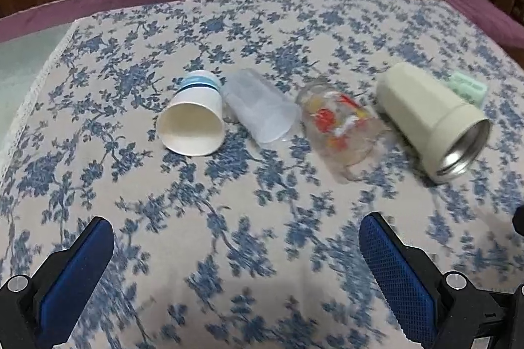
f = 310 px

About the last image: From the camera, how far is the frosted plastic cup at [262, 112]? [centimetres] 32.7 centimeters
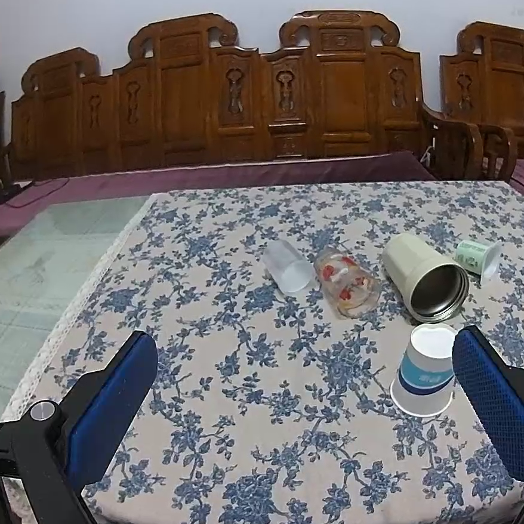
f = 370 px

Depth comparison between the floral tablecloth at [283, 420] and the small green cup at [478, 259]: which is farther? The small green cup
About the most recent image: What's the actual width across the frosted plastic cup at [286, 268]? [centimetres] 5.5 centimeters
